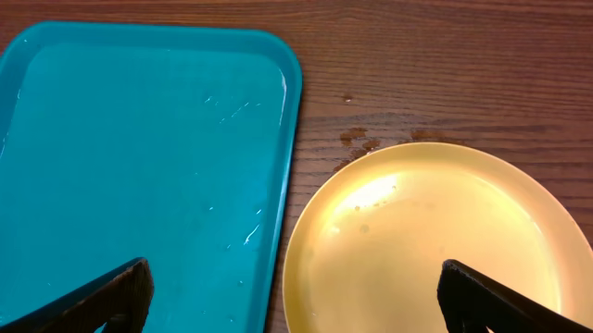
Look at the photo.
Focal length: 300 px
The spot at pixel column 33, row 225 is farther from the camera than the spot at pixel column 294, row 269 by 63 millimetres.
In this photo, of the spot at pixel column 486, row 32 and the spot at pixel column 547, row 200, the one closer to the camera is the spot at pixel column 547, row 200.
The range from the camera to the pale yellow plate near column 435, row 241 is 209 millimetres.
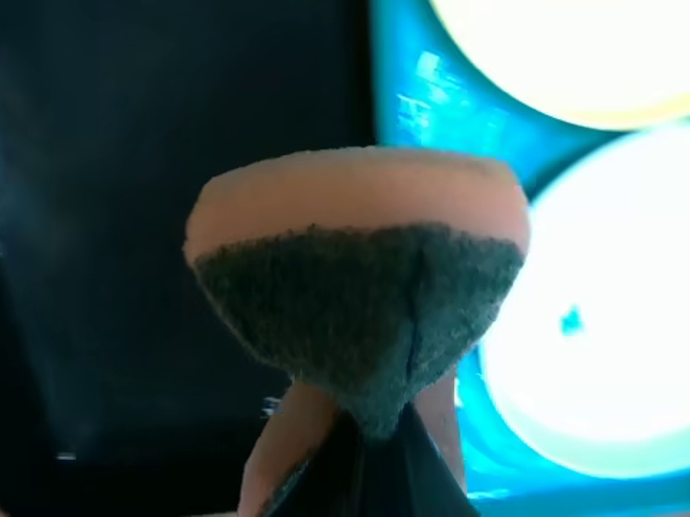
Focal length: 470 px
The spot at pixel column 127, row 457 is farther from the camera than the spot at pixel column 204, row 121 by 51 millimetres.
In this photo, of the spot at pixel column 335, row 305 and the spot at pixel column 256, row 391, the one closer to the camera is the spot at pixel column 335, row 305.
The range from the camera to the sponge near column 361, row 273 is 69 millimetres.
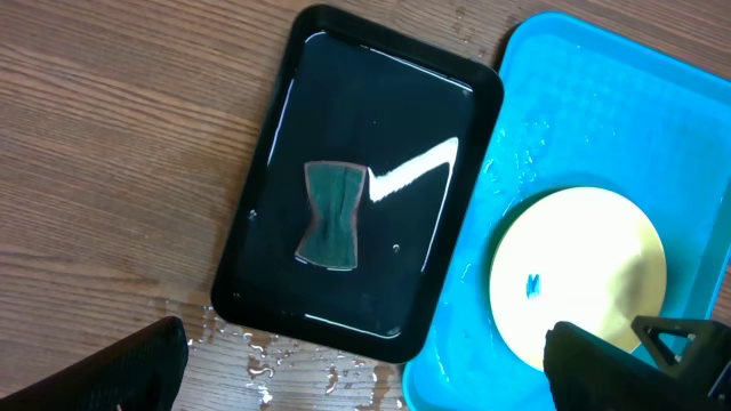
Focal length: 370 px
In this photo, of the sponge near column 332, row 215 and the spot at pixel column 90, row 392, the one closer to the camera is the spot at pixel column 90, row 392.
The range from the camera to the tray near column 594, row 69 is 366 millimetres.
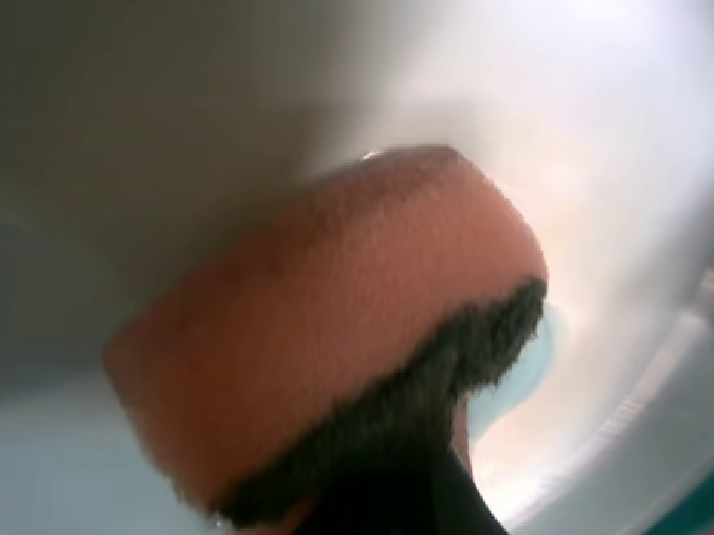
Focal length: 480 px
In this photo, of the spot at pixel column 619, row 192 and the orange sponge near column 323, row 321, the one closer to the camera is the orange sponge near column 323, row 321.
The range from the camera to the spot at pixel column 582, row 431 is 128 millimetres.
